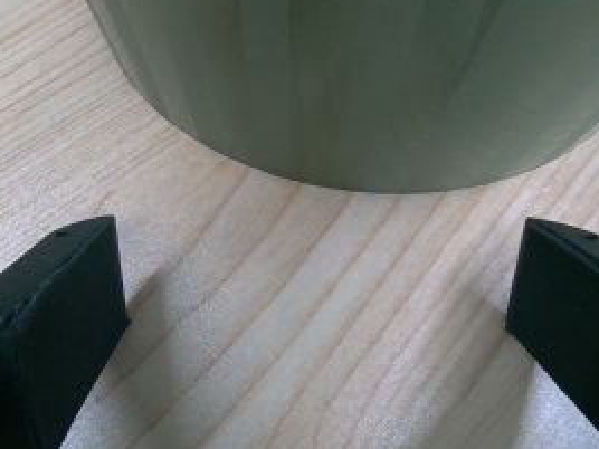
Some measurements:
Comparing pixel (282,421) with pixel (474,7), the nearer to the camera is pixel (474,7).
The depth of pixel (21,184) is 113 mm.
The scene depth at pixel (166,313) is 100 mm.
Seen from the camera, pixel (264,215) lies at a depth of 111 mm.
For pixel (544,177) versus pixel (289,83), closer to the camera is pixel (289,83).
The actual distance between pixel (289,83) and pixel (166,313) is close to 53 mm.
The Euclidean distance from pixel (544,177) to pixel (264,215) measures 67 mm.
The direct distance between pixel (474,7) and pixel (21,184) works out to 104 mm.
